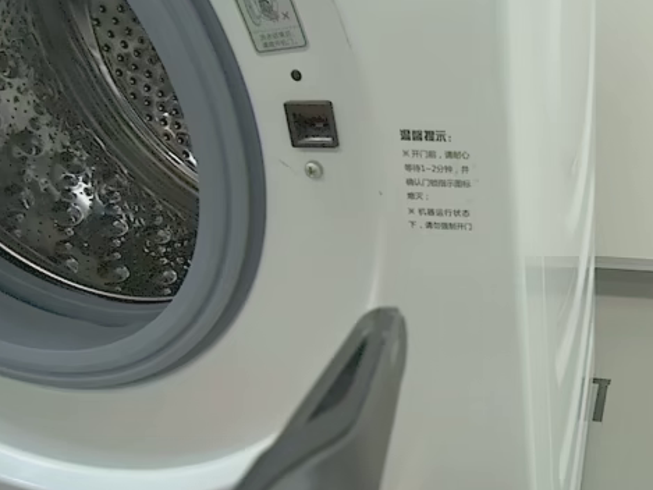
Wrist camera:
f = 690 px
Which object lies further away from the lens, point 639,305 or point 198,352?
Ranking point 639,305 and point 198,352 by depth, the farther comes out as point 639,305.
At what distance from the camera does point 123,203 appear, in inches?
The camera is separated from point 123,203 by 27.1 inches.
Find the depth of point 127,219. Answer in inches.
The distance from the camera to point 127,219 is 26.4 inches.
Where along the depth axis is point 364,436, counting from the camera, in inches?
The z-distance from the camera to point 364,436 is 3.2 inches.
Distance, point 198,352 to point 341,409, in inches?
Point 341,409 lies at a distance from point 198,352 of about 12.6 inches.
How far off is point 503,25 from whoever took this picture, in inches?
Relative to the camera, point 503,25 sits at a depth of 9.3 inches.
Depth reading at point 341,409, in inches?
Point 341,409 sits 3.3 inches from the camera.
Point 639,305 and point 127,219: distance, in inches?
The real-world distance between point 639,305 and point 127,219 is approximately 25.8 inches.
